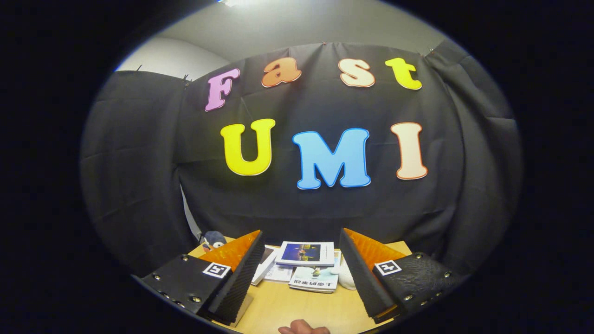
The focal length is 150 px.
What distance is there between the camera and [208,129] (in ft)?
2.851

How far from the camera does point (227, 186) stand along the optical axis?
868mm

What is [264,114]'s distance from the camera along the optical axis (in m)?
0.780

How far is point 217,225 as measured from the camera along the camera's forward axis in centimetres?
92.1

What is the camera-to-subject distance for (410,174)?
62.8 cm

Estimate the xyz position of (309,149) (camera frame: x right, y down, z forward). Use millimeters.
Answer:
(37, -134, 745)

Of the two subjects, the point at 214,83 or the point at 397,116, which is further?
the point at 214,83

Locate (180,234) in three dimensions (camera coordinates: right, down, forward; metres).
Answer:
(-1.002, 0.579, 0.848)

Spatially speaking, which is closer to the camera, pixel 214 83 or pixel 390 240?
pixel 390 240

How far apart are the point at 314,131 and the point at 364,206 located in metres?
0.502

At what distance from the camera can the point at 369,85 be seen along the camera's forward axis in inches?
24.92

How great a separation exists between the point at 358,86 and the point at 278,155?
609 millimetres

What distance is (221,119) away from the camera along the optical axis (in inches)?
33.16

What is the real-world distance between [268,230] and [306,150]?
1.900 feet

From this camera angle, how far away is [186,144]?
0.926m

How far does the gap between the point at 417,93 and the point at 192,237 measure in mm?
2042

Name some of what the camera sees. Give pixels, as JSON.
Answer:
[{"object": "bright ceiling light", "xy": [232, 2]}, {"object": "pale grey wall", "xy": [297, 28]}, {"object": "light wooden tabletop", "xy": [287, 308]}]
